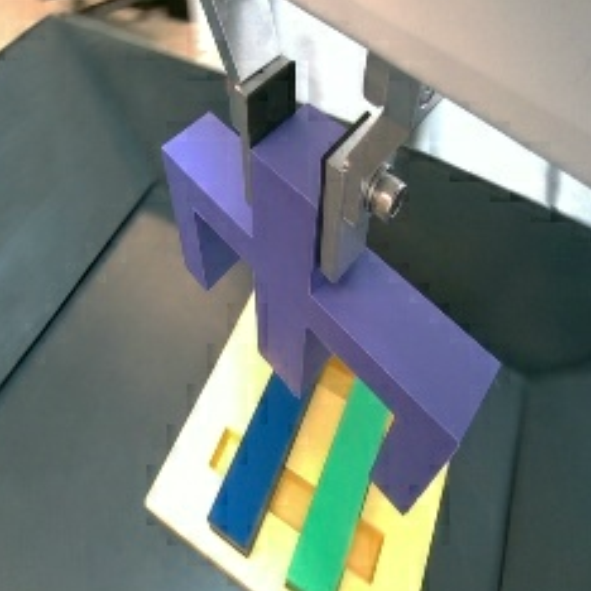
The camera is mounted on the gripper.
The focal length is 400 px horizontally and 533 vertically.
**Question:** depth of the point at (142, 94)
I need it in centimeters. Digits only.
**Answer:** 50.9

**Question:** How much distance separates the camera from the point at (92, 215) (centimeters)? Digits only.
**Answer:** 51.6

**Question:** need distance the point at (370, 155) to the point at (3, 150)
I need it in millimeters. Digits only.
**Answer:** 520

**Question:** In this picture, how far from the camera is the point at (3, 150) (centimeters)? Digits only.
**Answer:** 46.0

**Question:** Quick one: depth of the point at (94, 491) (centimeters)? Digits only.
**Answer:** 39.0

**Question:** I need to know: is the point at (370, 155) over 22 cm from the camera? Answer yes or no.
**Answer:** No

